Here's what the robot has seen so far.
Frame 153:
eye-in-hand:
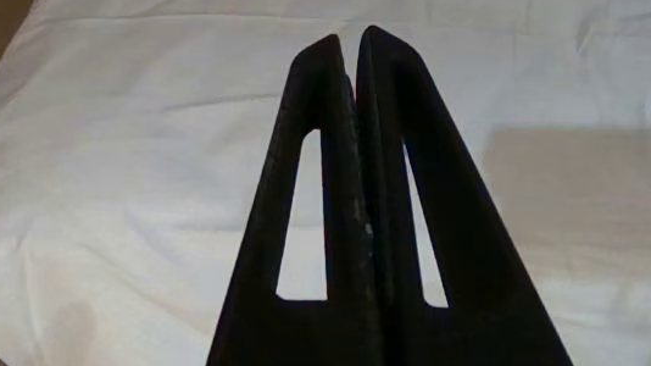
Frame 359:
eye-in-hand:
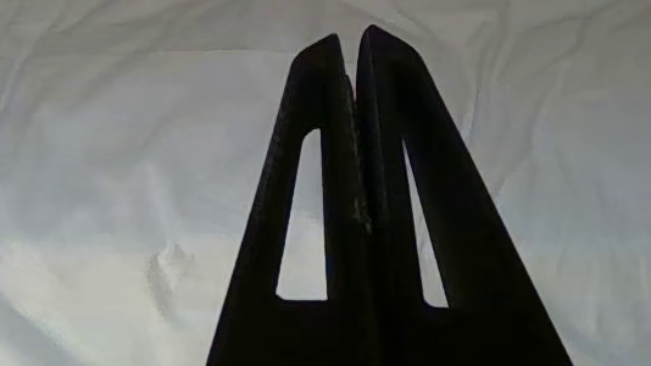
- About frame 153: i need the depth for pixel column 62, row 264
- Its depth is about 46.2 centimeters.
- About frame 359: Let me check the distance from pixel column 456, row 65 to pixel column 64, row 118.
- I'd say 24.8 centimeters.
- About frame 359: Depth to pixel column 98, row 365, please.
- 49.0 centimeters, roughly.
